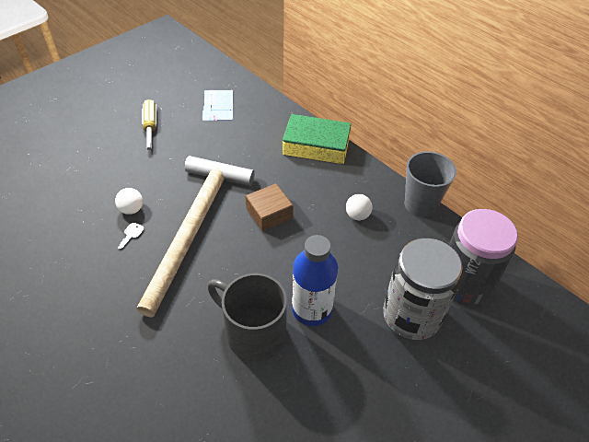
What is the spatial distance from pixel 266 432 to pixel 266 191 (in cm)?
35.4

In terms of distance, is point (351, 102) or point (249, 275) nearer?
point (249, 275)

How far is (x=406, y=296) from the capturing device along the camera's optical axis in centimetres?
65.8

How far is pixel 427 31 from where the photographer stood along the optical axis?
117.2cm

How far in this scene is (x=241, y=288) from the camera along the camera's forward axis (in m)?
0.698

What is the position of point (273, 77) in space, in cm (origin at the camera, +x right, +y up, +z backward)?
(-9.3, 64.1, -247.9)

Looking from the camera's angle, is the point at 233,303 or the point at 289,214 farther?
the point at 289,214

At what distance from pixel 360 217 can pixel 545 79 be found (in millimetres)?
492

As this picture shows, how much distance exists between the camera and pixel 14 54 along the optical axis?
2552 mm

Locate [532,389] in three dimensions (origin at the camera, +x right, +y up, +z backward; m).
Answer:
(0.294, -0.208, -0.685)

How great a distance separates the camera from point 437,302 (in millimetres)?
648

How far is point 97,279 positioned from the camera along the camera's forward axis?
77.4cm

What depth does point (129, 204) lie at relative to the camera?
2.702 ft

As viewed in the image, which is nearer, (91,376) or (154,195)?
(91,376)

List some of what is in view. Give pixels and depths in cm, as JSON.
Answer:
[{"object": "jar", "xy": [482, 252], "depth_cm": 67.3}]

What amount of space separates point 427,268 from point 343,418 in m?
0.204

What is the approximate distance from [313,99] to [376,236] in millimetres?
854

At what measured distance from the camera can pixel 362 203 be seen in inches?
32.43
